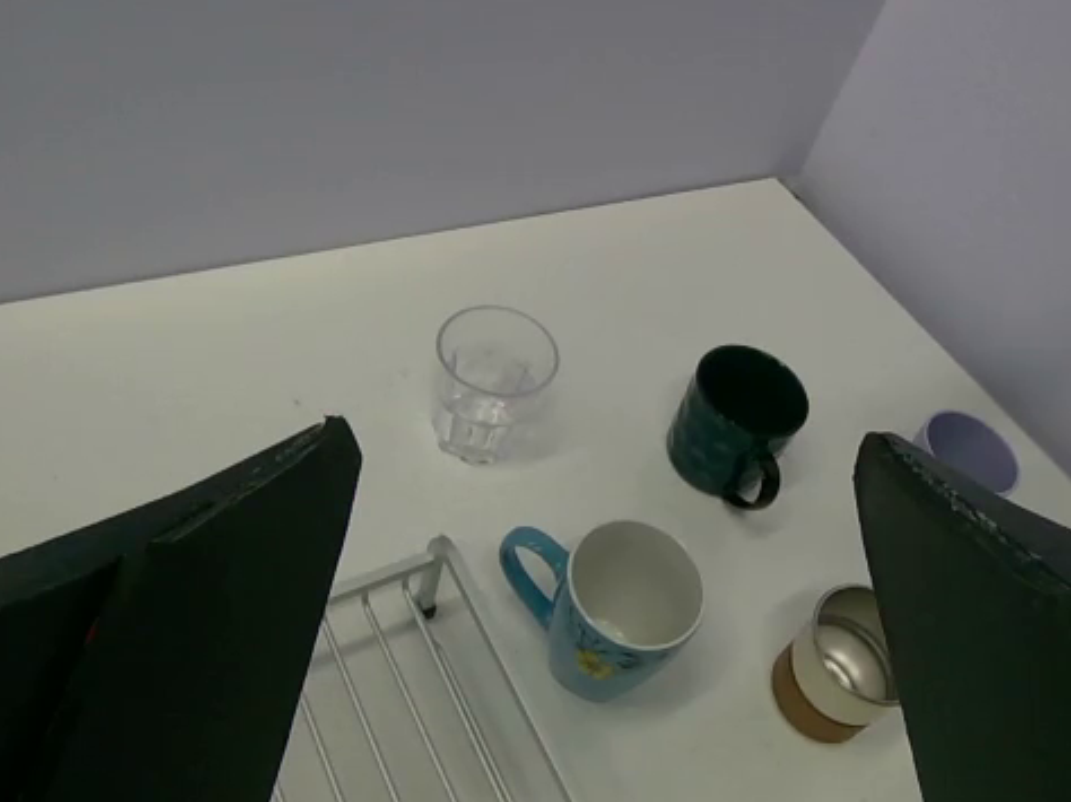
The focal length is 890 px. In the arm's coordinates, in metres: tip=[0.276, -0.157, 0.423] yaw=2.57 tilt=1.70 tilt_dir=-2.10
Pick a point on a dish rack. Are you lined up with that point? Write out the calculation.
Dish rack: at (419, 771)
Going straight down, the gripper lands: below the picture
Error right in the picture ≈ 0.002 m
Error up in the picture ≈ 0.097 m
Picture right, in the arm's axes = (cos(yaw), sin(yaw)) = (cos(2.57), sin(2.57)) = (-0.841, 0.541)
Picture up, in the arm's axes = (-sin(yaw), cos(yaw)) = (-0.541, -0.841)
Move = error right * picture right + error up * picture up = 0.002 * (-0.841, 0.541) + 0.097 * (-0.541, -0.841) = (-0.054, -0.080) m
Goal = tip + move = (0.276, -0.157) + (-0.054, -0.080) = (0.222, -0.237) m
Length of the move = sqrt((-0.054)^2 + (-0.080)^2) = 0.097 m
Lined up (within 0.02 m)? 0.097 >= 0.02, so no
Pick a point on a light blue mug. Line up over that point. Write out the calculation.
Light blue mug: at (624, 608)
Going straight down, the gripper lands: below the picture
Error right in the picture ≈ 0.104 m
Error up in the picture ≈ 0.190 m
Picture right, in the arm's axes = (cos(yaw), sin(yaw)) = (cos(2.57), sin(2.57)) = (-0.841, 0.541)
Picture up, in the arm's axes = (-sin(yaw), cos(yaw)) = (-0.541, -0.841)
Move = error right * picture right + error up * picture up = 0.104 * (-0.841, 0.541) + 0.190 * (-0.541, -0.841) = (-0.190, -0.104) m
Goal = tip + move = (0.276, -0.157) + (-0.190, -0.104) = (0.086, -0.261) m
Length of the move = sqrt((-0.190)^2 + (-0.104)^2) = 0.217 m
Lined up before moving (within 0.02 m)? 0.217 >= 0.02, so no
